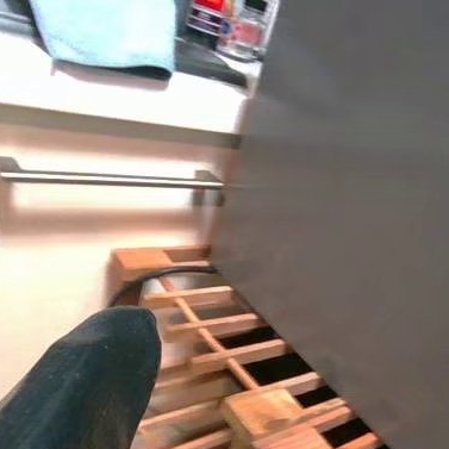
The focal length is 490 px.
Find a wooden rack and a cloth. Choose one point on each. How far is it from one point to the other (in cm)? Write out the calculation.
Wooden rack: at (247, 436), depth ≈ 34.9 cm
Cloth: at (107, 31), depth ≈ 37.0 cm
Gap in the image plane ≈ 32.1 cm
Depth gap = 37.0 − 34.9 = 2.1 cm
Total distance = √(gap in the image plane² + depth gap²) = √(32.1² + 2.1²) = 32.2 cm
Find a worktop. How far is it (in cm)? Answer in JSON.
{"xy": [30, 78], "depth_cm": 34.2}
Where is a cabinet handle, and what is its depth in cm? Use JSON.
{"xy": [103, 180], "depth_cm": 39.9}
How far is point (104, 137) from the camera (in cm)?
41.1
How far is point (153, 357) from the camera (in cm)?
9.6
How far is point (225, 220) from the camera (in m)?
0.491
